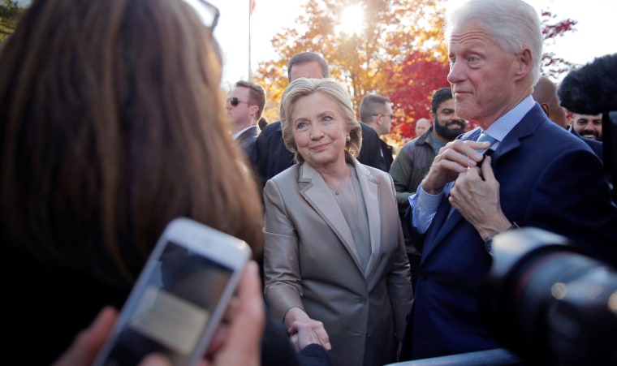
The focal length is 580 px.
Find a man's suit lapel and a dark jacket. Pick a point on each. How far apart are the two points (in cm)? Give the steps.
Man's suit lapel: pixel (501, 150), depth ≈ 146.1 cm
Dark jacket: pixel (526, 200), depth ≈ 138.9 cm
Offset in the image plane ≈ 12.7 cm
Depth offset = 146.1 - 138.9 = 7.2 cm
Straight-line distance = √(offset in the image plane² + depth offset²) = √(12.7² + 7.2²) = 14.6 cm
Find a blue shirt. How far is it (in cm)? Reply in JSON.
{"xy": [432, 202], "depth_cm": 168.0}
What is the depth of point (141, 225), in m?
0.874
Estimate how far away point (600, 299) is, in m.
0.869
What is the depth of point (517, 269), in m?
0.936
